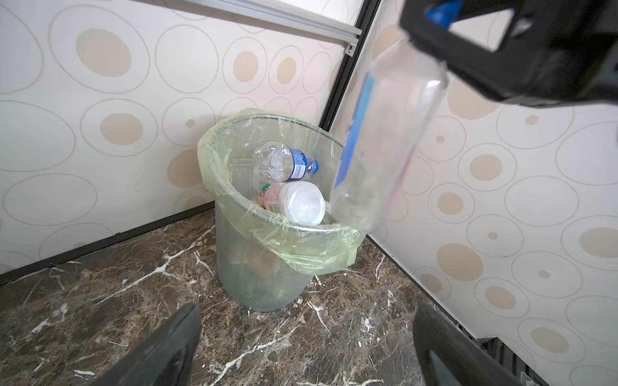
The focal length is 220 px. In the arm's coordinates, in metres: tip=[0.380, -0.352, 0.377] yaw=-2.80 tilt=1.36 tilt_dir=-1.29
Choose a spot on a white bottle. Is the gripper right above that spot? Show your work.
White bottle: at (294, 198)
Where the gripper would land: below the picture
Offset right in the picture ≈ 0.008 m
Offset up in the picture ≈ 0.146 m
Picture right, in the arm's axes = (cos(yaw), sin(yaw)) = (cos(-2.80), sin(-2.80)) = (-0.942, -0.335)
Picture up, in the arm's axes = (-sin(yaw), cos(yaw)) = (0.335, -0.942)
Move = offset right × picture right + offset up × picture up = 0.008 × (-0.942, -0.335) + 0.146 × (0.335, -0.942) = (0.041, -0.140) m
Target = tip + move = (0.380, -0.352) + (0.041, -0.140) = (0.421, -0.492) m
Distance to move = √(0.041² + (-0.140)²) = 0.146 m
Lined up (within 0.02 m)? 0.146 ≥ 0.02, so no
